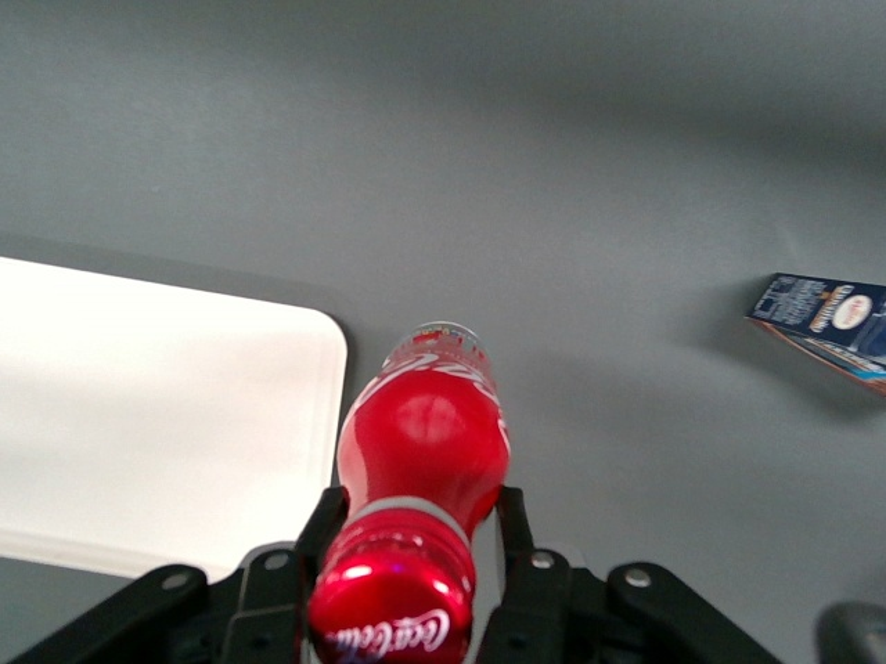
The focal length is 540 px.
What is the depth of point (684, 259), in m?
0.427
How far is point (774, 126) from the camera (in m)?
0.408
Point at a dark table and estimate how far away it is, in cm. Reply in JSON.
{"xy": [609, 180], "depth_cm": 41.8}
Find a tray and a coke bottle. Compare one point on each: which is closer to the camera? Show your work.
Tray: at (152, 415), depth ≈ 45.9 cm
Coke bottle: at (420, 479), depth ≈ 12.7 cm
Depths: 12.7 < 45.9
Answer: coke bottle
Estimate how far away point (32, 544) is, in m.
0.482
